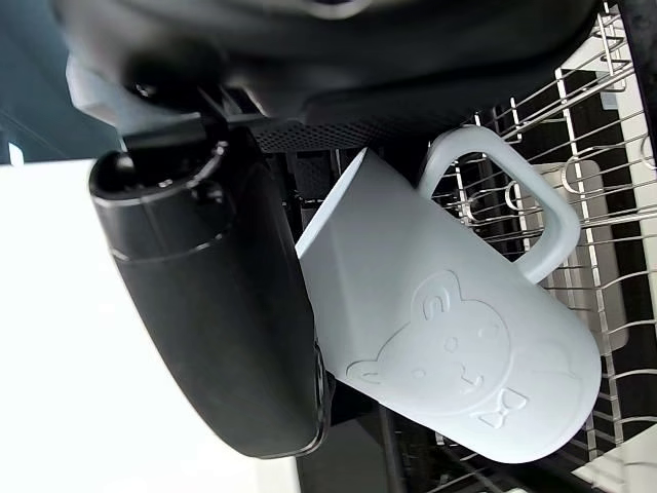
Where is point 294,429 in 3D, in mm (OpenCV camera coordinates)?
(-8, 42, 75)

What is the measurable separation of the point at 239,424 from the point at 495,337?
0.249 feet

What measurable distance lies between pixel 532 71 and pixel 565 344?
0.298 feet

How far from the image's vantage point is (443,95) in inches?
2.16

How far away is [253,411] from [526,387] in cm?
8.7

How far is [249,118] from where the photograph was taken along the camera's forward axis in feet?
0.188

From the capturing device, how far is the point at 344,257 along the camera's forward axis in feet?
0.273

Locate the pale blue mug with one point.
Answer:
(452, 338)

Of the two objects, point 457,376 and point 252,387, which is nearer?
point 252,387

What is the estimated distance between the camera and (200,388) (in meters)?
0.067

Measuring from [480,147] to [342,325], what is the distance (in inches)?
2.87

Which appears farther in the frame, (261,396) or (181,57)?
(261,396)

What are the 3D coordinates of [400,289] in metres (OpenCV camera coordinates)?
(0.021, 0.009, 0.086)

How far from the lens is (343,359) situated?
0.089 m

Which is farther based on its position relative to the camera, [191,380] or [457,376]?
[457,376]

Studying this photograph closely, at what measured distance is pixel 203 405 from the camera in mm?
69

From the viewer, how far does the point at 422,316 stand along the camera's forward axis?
8.7 centimetres

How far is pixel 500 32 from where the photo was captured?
0.146 ft
